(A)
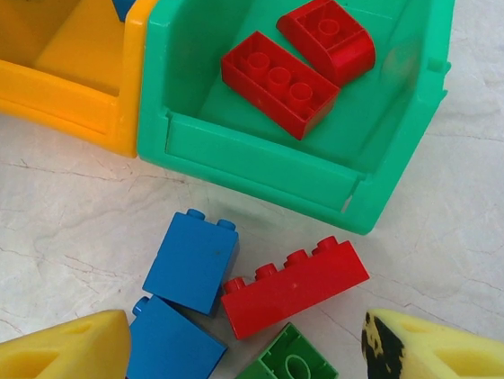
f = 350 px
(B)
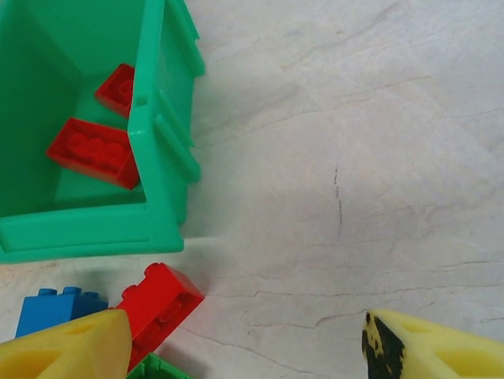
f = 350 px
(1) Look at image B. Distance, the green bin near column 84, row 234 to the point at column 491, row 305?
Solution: I get 20.3 cm.
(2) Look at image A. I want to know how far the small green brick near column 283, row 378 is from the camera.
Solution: Maybe 14.7 cm.
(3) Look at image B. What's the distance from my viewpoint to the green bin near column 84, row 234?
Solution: It's about 18.5 cm away.
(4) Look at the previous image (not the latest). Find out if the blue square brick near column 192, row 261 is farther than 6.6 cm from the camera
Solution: Yes.
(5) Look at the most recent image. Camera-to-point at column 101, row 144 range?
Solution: 22.7 cm from the camera.
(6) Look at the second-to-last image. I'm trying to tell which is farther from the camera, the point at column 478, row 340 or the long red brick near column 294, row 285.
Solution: The long red brick near column 294, row 285 lies farther out.
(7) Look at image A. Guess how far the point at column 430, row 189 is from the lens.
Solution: 20.5 cm, roughly.
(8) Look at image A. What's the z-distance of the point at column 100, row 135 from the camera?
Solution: 17.7 cm.
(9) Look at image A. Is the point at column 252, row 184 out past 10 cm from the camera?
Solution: Yes.
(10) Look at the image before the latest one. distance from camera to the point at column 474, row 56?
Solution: 24.2 cm.
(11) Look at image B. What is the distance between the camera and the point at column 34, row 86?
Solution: 23.7 cm or so.
